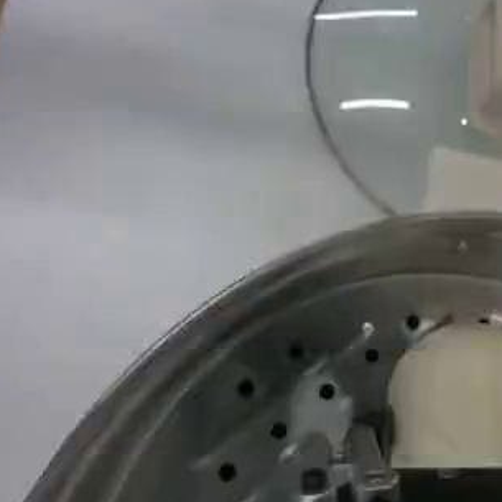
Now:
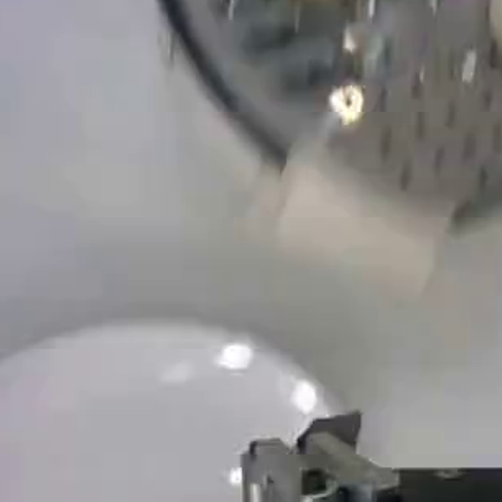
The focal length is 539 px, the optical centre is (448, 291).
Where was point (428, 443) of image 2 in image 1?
out of view
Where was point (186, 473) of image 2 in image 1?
out of view
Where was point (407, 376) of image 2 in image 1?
out of view
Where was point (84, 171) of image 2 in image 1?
out of view
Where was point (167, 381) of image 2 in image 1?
out of view
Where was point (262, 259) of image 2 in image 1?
out of view
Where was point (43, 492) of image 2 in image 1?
out of view
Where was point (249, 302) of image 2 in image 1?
out of view
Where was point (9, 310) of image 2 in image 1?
out of view
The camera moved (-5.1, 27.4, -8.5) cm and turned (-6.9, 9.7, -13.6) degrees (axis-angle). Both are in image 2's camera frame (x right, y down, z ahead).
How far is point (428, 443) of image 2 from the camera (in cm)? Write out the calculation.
In image 1: out of view, so can't triangulate
Depth by eye ≈ 49.9 cm
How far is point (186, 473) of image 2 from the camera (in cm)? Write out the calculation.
In image 1: out of view, so can't triangulate
Depth by eye ≈ 39.7 cm
